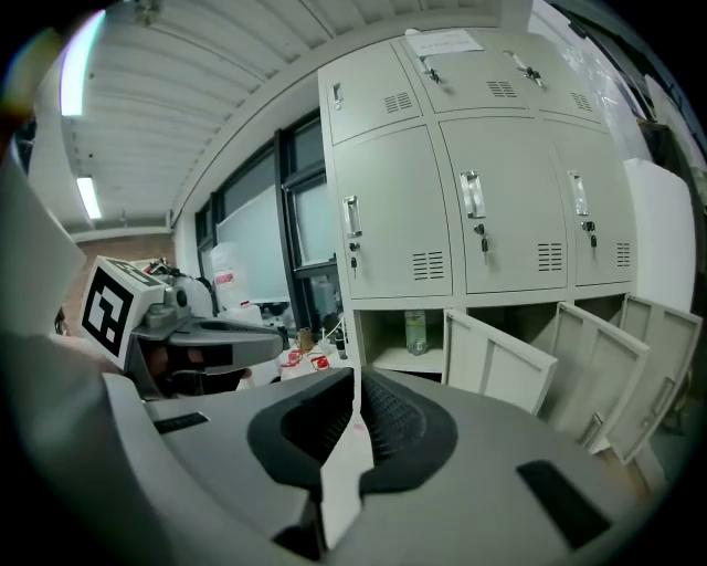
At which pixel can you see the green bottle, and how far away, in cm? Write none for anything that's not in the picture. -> (414, 329), 53.8cm
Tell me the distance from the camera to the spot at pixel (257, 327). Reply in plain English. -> The depth is 16.8cm.
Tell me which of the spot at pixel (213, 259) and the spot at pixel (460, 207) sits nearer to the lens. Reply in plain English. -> I'd say the spot at pixel (460, 207).
